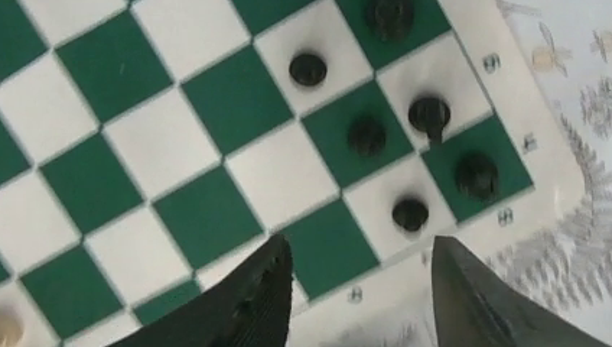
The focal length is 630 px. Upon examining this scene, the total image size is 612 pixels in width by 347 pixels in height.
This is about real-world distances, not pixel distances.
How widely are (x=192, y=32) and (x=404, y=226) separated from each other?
12.0 cm

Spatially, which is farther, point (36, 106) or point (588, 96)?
point (36, 106)

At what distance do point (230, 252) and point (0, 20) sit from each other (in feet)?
0.444

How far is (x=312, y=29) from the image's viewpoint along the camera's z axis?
25.8 centimetres

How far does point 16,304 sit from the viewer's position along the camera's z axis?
0.970 feet

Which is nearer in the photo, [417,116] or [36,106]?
[417,116]

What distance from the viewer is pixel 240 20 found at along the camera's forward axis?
0.260m

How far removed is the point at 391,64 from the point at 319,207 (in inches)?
2.69

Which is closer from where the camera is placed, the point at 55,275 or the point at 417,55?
the point at 417,55

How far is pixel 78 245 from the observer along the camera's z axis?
0.287 m

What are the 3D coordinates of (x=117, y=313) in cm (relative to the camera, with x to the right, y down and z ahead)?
(-8.4, 6.3, 29.1)

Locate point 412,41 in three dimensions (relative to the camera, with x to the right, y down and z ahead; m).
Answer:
(0.044, -0.054, 0.254)

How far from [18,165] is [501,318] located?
0.247 meters

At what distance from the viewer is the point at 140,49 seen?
26.7 centimetres

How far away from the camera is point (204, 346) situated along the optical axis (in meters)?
0.082

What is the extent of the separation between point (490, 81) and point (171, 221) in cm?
15.0

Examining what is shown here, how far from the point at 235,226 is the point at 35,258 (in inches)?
3.63

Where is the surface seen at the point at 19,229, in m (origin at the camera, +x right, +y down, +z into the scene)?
(-0.126, 0.024, 0.288)

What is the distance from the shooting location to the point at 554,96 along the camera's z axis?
0.831 ft

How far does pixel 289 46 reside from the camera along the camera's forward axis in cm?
26.0

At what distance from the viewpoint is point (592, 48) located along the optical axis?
24.8 cm
